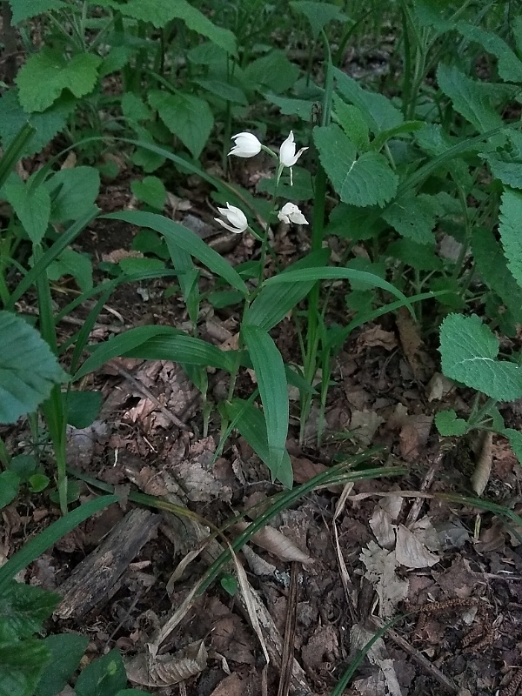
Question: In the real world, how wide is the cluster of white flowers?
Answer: 7 cm

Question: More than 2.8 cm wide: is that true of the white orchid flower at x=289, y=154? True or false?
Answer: False

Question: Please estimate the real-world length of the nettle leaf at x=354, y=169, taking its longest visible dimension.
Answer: 8 cm

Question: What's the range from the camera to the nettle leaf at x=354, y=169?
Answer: 55 cm

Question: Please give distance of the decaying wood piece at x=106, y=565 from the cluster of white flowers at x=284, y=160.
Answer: 31 cm

